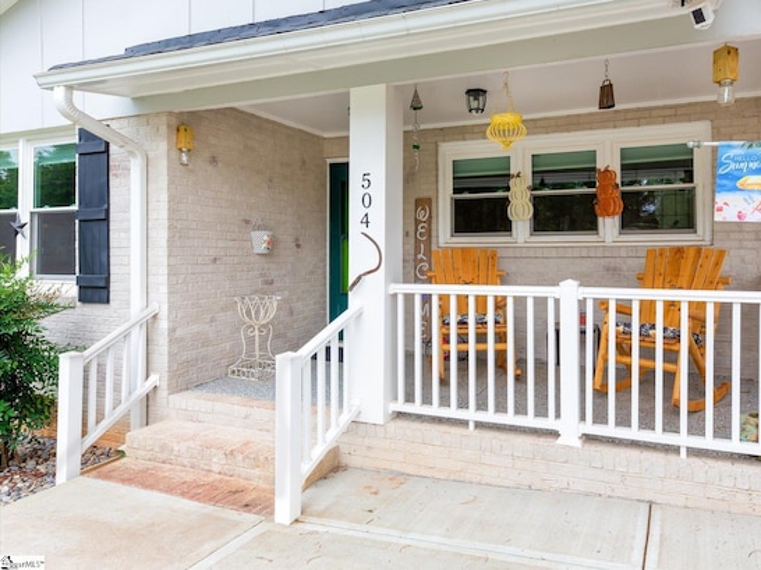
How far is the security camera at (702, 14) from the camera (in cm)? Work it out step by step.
Endpoints: (705, 3), (705, 29)
Real size ≈ 12.2 cm
Size in the image = 29 - 3 = 26 px
Focal length ≈ 540 px
Depth = focal length · real size / size in the image = 540 · 12.2 / 26 = 253.4 cm
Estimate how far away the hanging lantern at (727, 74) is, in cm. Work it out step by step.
Endpoints: (725, 43), (725, 105)
Real size ≈ 32.6 cm
Size in the image = 105 - 43 = 62 px
Depth = focal length · real size / size in the image = 540 · 32.6 / 62 = 283.9 cm
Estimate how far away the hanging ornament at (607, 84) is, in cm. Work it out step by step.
Endpoints: (606, 59), (606, 109)
Real size ≈ 33.7 cm
Size in the image = 109 - 59 = 50 px
Depth = focal length · real size / size in the image = 540 · 33.7 / 50 = 364.0 cm
